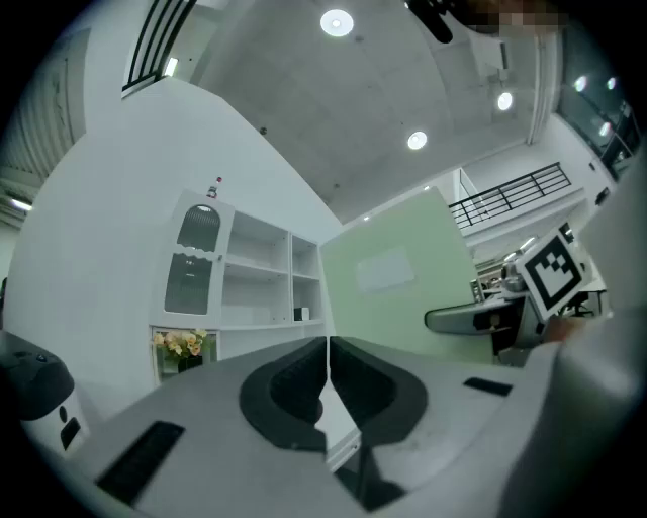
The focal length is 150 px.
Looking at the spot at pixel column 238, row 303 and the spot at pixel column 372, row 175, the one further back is the spot at pixel column 372, row 175.
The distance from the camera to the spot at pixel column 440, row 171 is 12.9 ft.
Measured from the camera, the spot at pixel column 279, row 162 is 5.4 ft away.
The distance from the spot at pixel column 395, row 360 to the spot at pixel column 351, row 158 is 16.0 ft.
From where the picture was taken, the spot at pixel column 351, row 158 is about 12.7 ft away.
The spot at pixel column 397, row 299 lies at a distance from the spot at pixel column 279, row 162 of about 6.6 ft.
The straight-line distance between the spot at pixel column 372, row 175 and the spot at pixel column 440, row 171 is 7.8 ft.
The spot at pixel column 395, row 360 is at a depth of 0.2 ft.
